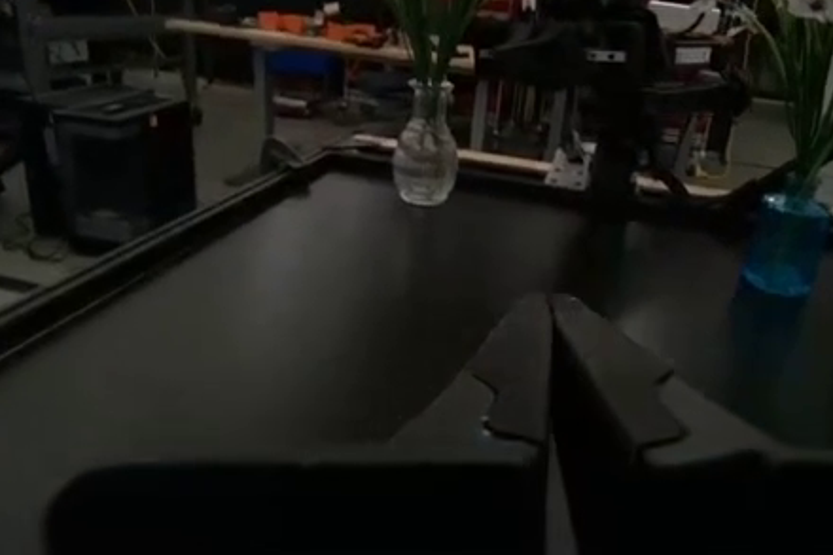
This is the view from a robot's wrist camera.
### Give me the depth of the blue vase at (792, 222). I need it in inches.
21.9 inches

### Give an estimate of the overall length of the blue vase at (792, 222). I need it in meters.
0.104 meters

